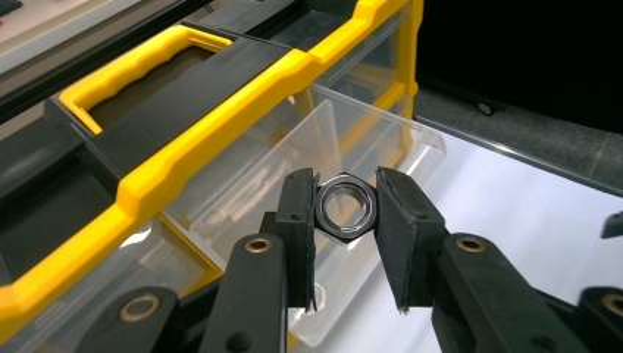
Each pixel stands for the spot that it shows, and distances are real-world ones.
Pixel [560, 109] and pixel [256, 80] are 1260 mm apart.
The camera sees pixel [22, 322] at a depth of 129 mm.
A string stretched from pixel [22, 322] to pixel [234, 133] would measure 121 mm.
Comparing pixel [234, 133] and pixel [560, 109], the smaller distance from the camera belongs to pixel [234, 133].
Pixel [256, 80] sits 183 mm from the camera.
